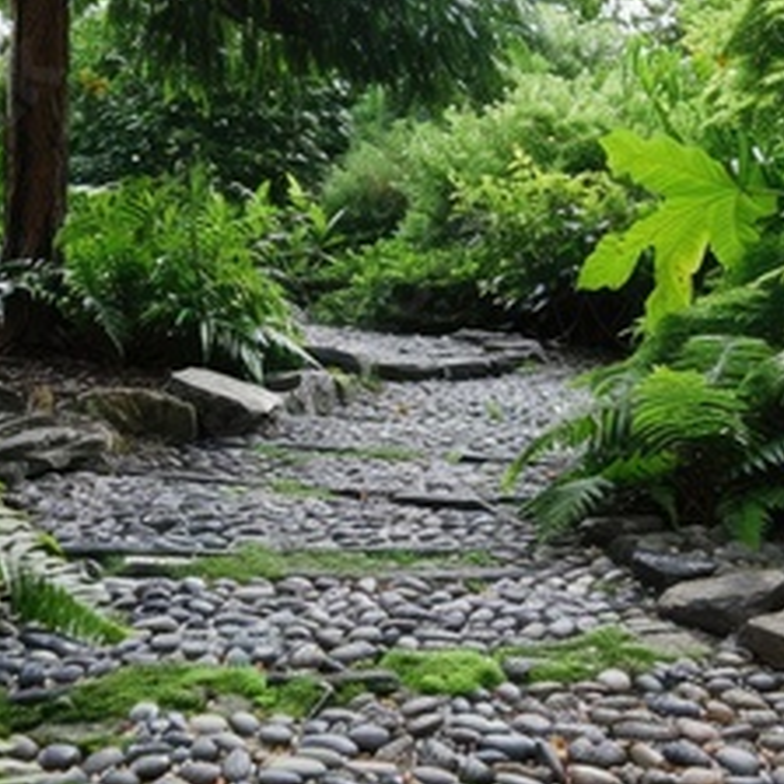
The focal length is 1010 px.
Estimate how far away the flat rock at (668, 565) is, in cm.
261.9
